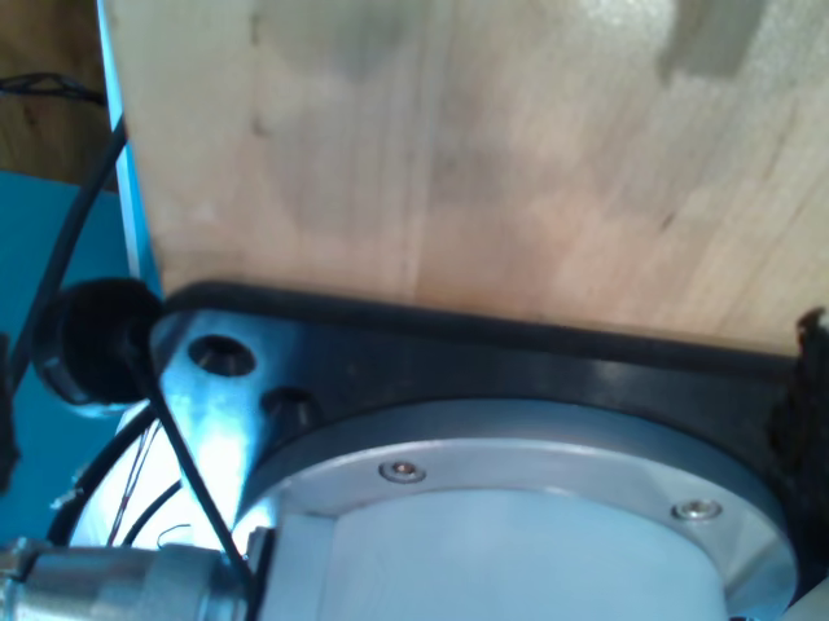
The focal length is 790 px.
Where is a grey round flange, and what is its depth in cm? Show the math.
Location: (631, 465)
Opposite edges: (308, 436), (785, 538)
Span in the image = sqrt((785 - 308)^2 + (538 - 436)^2) = 488 px
Actual span: about 9.1 cm
Depth = focal length * actual span / span in the image = 790 * 9.1 / 488 = 14.7 cm
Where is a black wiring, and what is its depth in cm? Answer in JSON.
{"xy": [30, 84], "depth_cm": 104.9}
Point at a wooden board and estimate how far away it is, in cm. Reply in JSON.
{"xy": [609, 164], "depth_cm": 11.0}
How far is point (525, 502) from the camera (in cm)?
13.8
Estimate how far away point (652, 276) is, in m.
0.125
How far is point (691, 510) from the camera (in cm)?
14.6
